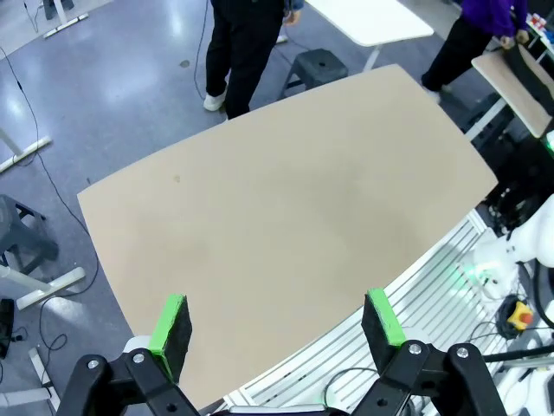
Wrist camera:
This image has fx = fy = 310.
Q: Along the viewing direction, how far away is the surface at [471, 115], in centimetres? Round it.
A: 208 centimetres
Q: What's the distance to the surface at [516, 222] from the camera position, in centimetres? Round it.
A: 187 centimetres
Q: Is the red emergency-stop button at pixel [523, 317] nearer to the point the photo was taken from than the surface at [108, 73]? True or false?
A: true
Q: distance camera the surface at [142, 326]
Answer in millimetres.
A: 611 millimetres
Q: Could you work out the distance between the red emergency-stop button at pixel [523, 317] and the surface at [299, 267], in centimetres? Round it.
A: 85 centimetres
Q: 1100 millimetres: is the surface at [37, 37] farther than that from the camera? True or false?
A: true
